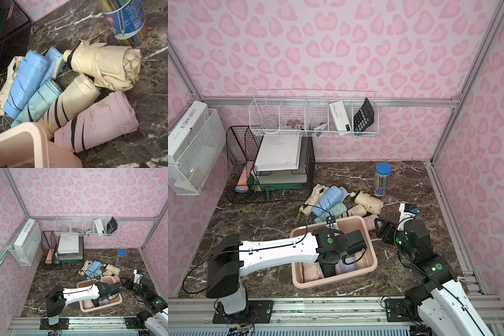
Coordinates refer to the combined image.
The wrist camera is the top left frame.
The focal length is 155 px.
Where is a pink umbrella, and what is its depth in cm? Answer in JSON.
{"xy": [97, 120], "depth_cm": 25.4}
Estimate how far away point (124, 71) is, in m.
0.257
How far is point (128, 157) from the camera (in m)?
0.250
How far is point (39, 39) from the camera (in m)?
0.547
